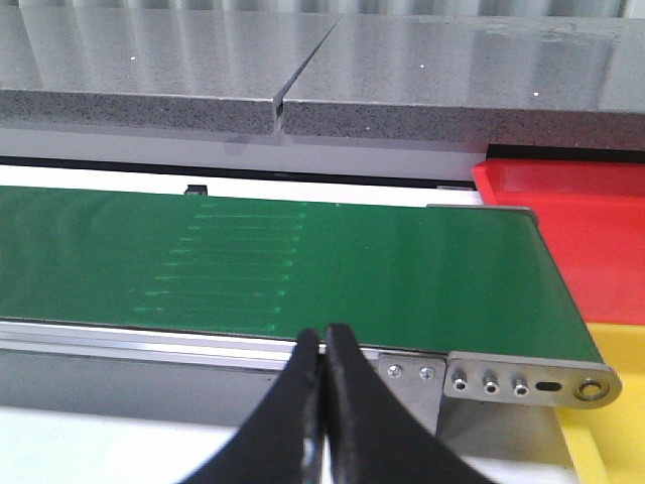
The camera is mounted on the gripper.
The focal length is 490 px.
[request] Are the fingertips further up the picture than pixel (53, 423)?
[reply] Yes.
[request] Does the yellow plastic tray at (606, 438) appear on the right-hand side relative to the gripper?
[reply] yes
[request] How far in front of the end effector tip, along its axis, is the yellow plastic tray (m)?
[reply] That'd be 0.131 m.
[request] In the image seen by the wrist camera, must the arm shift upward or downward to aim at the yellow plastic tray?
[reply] Down, in the image.
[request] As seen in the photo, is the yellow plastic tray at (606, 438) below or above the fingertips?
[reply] The yellow plastic tray at (606, 438) appears below the fingertips in the photo.
